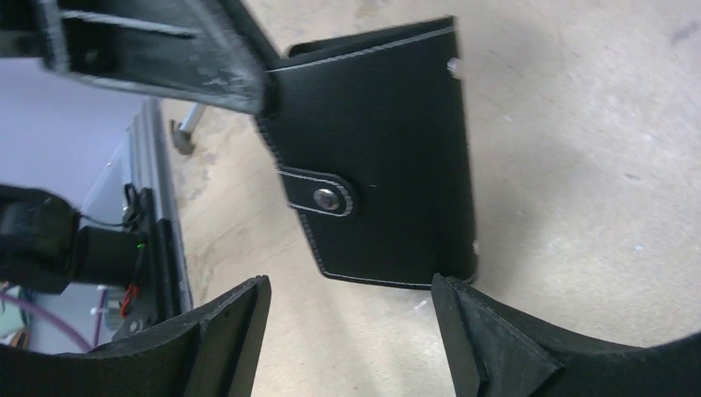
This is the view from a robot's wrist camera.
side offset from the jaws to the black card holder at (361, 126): right: 0.004 m
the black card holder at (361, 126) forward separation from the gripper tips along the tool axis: 0.026 m
